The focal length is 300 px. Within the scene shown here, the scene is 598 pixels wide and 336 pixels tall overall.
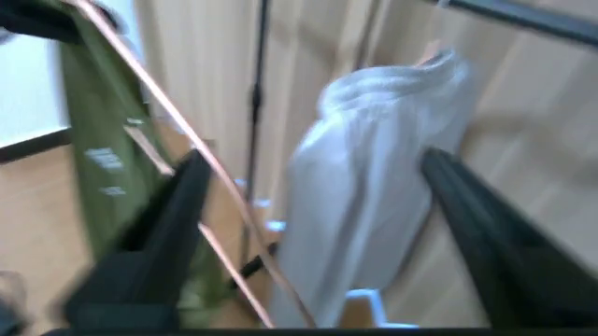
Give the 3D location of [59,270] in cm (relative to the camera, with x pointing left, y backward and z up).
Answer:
(91.8, -116.1, -39.3)

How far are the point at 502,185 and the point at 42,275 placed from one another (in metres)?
1.524

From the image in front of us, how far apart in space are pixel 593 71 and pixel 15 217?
190.2 cm

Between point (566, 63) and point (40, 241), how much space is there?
1.718 metres

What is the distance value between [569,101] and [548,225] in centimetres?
25.2

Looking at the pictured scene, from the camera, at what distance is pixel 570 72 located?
43.0cm

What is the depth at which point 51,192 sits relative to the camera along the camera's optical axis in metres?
1.419

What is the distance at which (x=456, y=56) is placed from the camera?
49.6 centimetres

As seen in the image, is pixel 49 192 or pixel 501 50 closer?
pixel 501 50

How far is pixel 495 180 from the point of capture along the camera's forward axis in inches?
22.98

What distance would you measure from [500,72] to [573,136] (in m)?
0.151

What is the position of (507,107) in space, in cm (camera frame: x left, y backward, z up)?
(-35.5, -50.2, 10.3)

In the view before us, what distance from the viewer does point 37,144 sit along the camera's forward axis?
1604 millimetres

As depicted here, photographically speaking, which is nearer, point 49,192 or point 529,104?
point 529,104

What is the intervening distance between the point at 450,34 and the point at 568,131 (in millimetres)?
239

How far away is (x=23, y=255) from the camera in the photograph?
119.0 cm

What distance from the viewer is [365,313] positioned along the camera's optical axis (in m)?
1.033

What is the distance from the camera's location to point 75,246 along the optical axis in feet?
4.059

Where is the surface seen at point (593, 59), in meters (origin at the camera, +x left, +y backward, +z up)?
(-0.408, -0.409, 0.151)

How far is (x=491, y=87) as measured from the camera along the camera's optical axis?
1.637 ft
